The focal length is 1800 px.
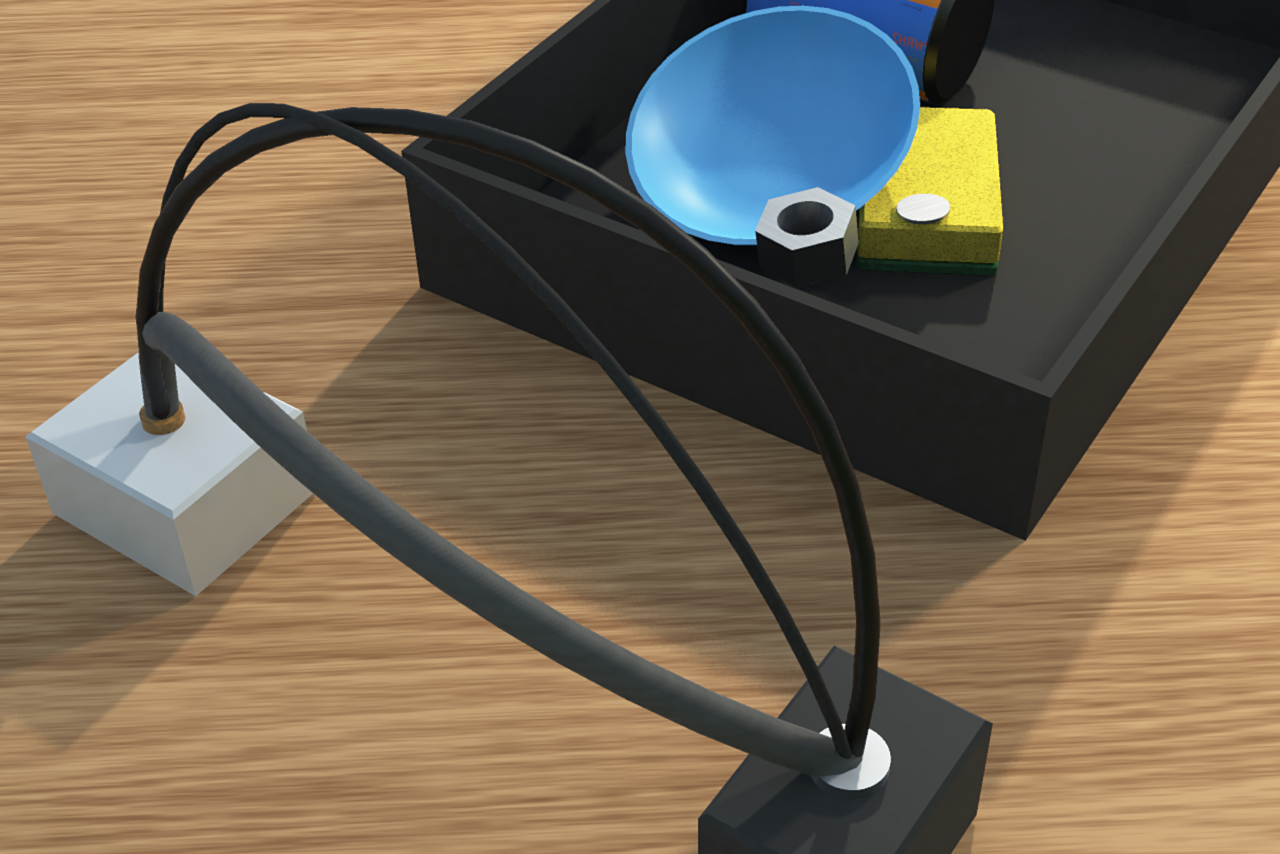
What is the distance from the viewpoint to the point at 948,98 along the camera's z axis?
35.86 inches

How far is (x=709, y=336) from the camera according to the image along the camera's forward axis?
73.1 cm

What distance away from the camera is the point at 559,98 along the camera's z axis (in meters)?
0.853

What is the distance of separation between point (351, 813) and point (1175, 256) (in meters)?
0.400

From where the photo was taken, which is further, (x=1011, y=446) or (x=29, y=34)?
(x=29, y=34)

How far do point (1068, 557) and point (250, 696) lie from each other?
1.025 feet

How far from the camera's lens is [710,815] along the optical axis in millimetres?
546

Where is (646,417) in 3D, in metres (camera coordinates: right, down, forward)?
(0.002, -0.003, 0.478)

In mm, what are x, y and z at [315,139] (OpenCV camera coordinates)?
(-165, -146, 913)

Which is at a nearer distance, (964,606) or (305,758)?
(305,758)

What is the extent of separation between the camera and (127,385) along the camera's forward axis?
709mm

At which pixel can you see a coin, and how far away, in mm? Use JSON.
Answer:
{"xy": [923, 209], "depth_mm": 801}

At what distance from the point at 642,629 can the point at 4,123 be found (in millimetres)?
481

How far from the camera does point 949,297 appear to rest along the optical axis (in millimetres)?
804

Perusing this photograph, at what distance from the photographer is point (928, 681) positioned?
649 mm

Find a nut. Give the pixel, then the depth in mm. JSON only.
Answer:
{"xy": [807, 237], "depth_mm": 756}

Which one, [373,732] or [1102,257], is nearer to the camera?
[373,732]

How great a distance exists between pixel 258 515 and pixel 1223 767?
1.207 feet

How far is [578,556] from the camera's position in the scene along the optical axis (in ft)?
2.291
